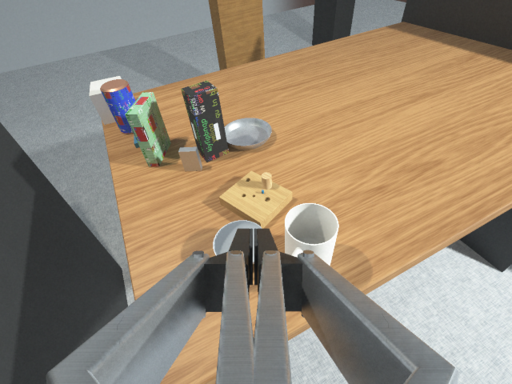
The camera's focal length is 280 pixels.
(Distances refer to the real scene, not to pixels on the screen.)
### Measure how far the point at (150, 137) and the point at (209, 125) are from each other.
Approximately 5.1 inches

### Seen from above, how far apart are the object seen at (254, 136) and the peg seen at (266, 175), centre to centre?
Approximately 7.7 inches

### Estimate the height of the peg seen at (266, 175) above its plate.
Approximately 1.0 inches

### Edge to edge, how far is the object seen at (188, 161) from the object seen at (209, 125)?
Approximately 0.6 inches

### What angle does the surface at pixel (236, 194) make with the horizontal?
Approximately 0°

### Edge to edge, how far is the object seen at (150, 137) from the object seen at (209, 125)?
Approximately 3.1 inches

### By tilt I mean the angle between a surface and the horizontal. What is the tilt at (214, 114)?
Approximately 90°

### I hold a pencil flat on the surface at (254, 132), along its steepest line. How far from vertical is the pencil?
Approximately 90°

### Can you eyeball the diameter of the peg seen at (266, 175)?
Approximately 0.7 inches

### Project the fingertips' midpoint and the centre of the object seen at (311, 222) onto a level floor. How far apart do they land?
Approximately 6.2 inches

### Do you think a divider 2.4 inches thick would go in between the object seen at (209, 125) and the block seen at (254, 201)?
Yes

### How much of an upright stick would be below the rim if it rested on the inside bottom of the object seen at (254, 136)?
Approximately 0.7 inches

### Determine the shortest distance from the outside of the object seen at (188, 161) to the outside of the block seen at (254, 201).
Approximately 4.1 inches

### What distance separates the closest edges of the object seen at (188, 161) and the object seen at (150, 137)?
Approximately 2.5 inches

